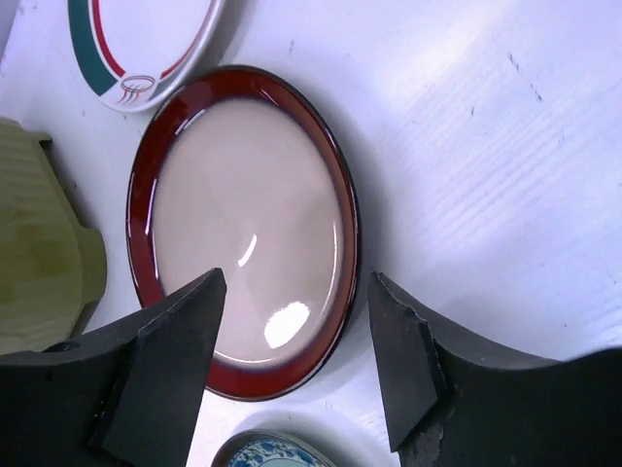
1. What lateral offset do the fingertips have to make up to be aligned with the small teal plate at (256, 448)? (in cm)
Left by 3 centimetres
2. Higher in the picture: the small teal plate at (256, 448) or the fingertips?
The fingertips
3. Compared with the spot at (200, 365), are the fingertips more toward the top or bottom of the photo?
Top
